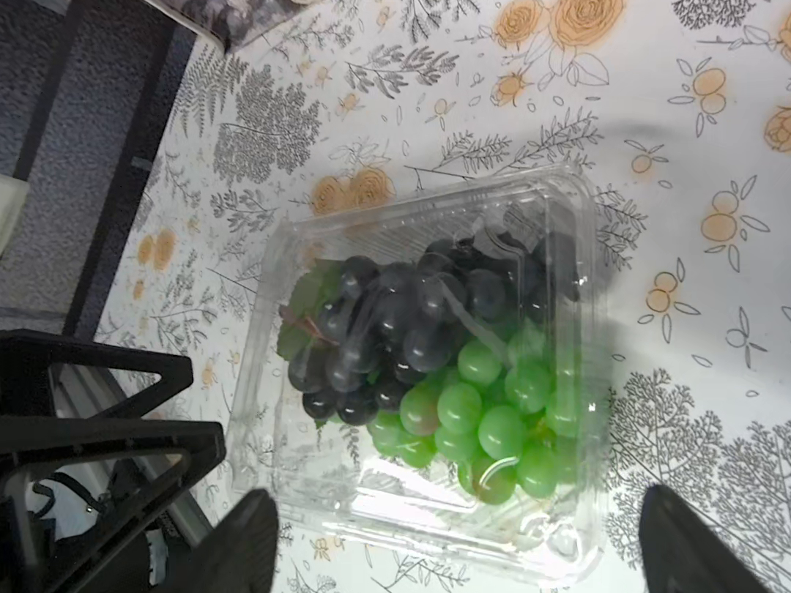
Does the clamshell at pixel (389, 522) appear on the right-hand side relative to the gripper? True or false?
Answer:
false
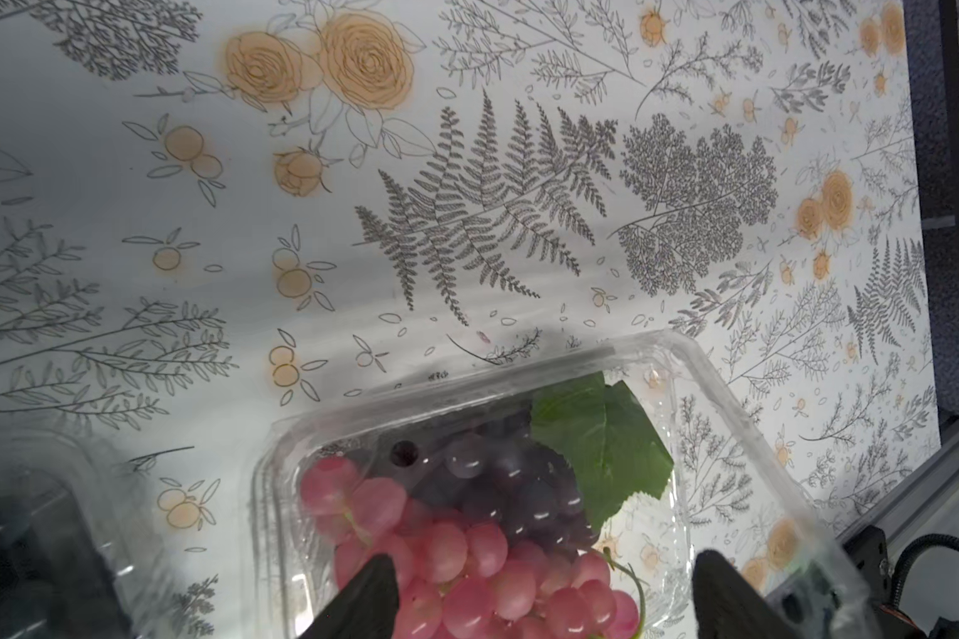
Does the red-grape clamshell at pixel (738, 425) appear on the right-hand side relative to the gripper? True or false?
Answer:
true
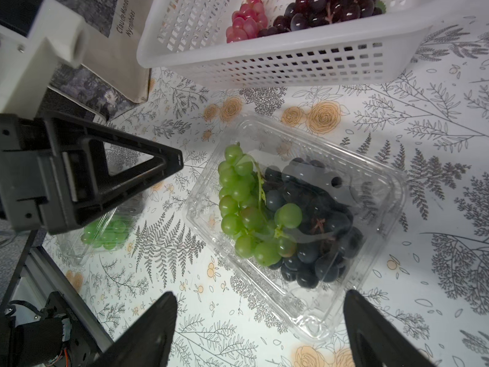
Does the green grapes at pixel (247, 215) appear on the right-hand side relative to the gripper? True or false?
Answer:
false
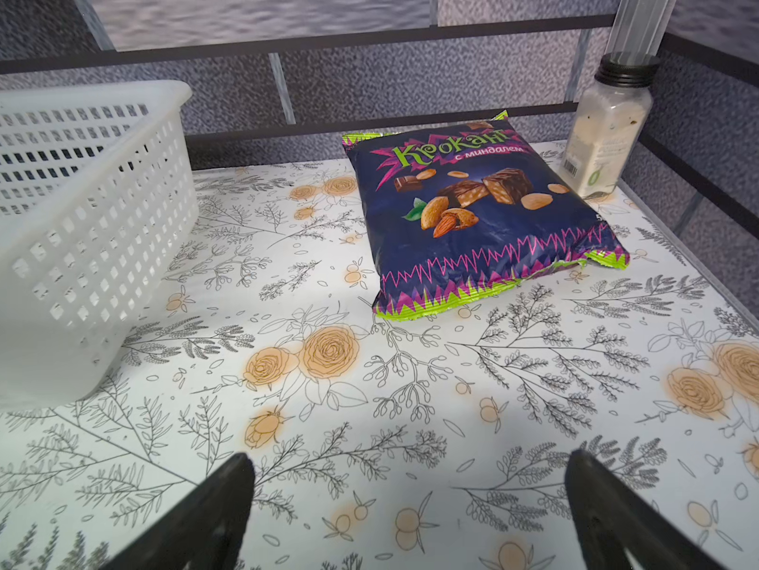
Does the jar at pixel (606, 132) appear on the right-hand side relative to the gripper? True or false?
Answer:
true
